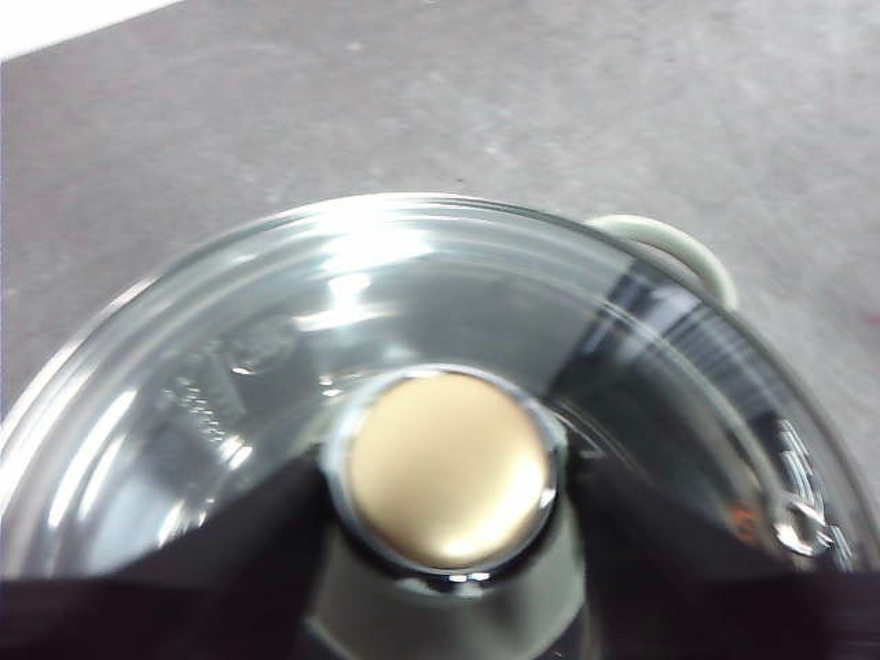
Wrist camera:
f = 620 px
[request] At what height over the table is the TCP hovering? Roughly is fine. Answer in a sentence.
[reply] The tips are 18 centimetres up.
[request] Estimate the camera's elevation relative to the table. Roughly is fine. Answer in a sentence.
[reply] It's 31 centimetres up.
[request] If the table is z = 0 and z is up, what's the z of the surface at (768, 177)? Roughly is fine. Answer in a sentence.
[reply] Its height is 0 centimetres.
